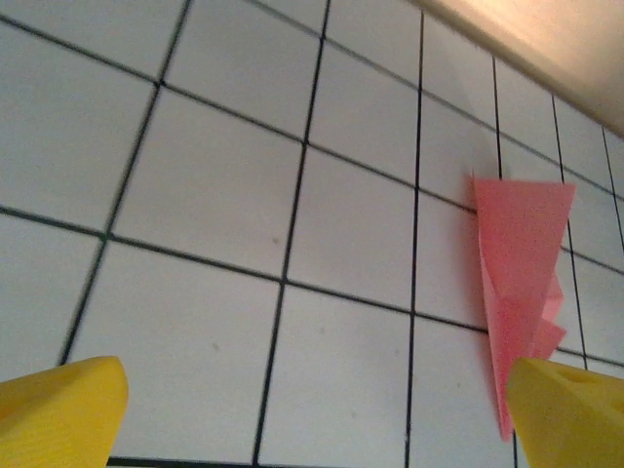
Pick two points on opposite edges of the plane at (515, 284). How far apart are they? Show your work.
Actual span: about 19.9 cm
Opposite edges: (504, 440), (523, 181)
Span in pixels = sqrt((523 - 504)^2 + (440 - 181)^2) = 260 px
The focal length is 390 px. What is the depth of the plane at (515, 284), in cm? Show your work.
Distance = focal length * actual span / span in pixels = 390 * 19.9 / 260 = 29.8 cm
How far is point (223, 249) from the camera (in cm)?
22.2
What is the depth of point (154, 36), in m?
0.24
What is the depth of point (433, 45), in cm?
37.1
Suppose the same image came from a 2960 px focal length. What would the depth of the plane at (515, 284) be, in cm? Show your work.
Distance = focal length * actual span / span in pixels = 2960 * 19.9 / 260 = 226.6 cm
